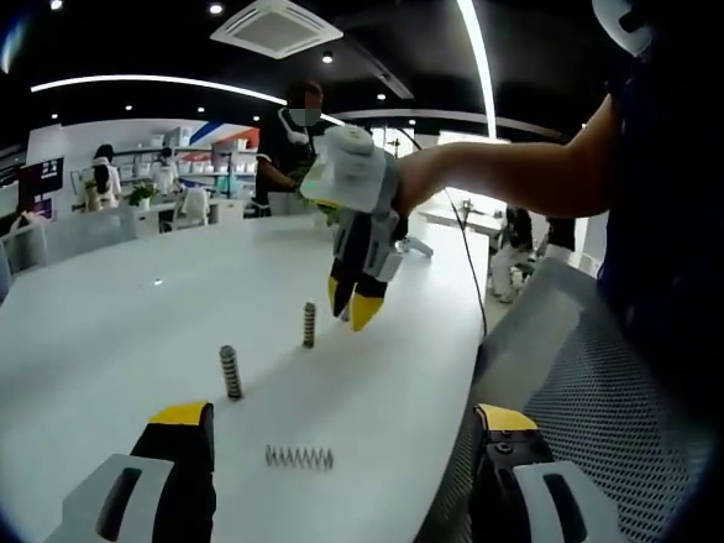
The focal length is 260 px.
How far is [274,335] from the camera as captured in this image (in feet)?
1.070

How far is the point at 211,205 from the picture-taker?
2.623 m

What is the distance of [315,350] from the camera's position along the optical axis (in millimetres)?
308

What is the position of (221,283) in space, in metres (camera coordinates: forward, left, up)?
(0.466, 0.278, -0.022)

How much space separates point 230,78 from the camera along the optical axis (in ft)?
9.849

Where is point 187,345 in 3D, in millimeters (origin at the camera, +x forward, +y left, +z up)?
(268, 221, -92)

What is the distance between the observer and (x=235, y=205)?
9.509ft

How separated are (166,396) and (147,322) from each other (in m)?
0.178

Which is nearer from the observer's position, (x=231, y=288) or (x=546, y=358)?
(x=546, y=358)

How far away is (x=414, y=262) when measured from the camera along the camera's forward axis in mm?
769

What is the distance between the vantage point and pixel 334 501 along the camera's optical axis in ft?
0.421

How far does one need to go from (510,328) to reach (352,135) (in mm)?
315

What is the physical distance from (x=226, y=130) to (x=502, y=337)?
560.7cm

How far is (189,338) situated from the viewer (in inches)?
11.14

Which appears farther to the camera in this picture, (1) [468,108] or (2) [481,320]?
(1) [468,108]

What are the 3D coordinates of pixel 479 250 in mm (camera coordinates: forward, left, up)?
(1121, -545, 102)

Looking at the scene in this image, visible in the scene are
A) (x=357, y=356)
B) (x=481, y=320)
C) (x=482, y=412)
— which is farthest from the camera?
(x=481, y=320)

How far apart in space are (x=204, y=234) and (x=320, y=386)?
93.9 centimetres

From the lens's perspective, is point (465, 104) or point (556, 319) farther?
point (465, 104)

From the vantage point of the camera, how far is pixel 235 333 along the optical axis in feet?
1.033

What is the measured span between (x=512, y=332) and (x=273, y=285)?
1.393ft

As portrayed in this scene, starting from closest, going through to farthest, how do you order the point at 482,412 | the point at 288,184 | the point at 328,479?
1. the point at 482,412
2. the point at 328,479
3. the point at 288,184

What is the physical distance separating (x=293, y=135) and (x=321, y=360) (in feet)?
4.488
